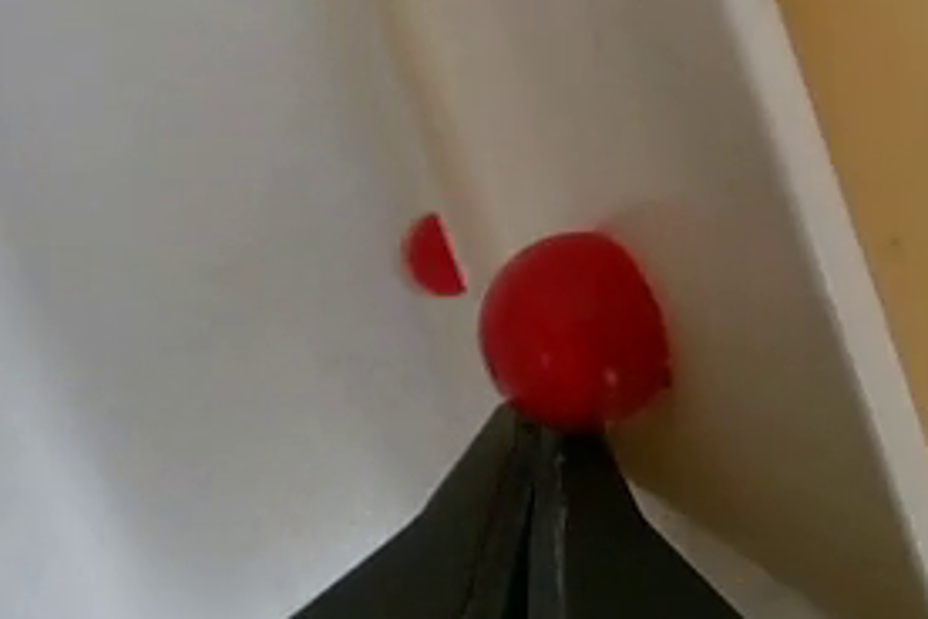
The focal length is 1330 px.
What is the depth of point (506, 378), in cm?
12.7
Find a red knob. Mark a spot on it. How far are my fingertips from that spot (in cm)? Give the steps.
Where the fingertips would meet: pixel (548, 427), depth ≈ 14.9 cm
Red knob: pixel (580, 328), depth ≈ 12.2 cm
Ahead = object depth - fingertip depth = 12.2 - 14.9 = -2.7 cm
Right of the fingertips ≈ 0.4 cm
Down from the fingertips ≈ -1.3 cm
Distance = √(ahead² + right² + down²) = √((-2.7)² + 0.4² + (-1.3)²) = 3.0 cm
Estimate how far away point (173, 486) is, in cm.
30.3
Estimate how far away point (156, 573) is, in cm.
30.1
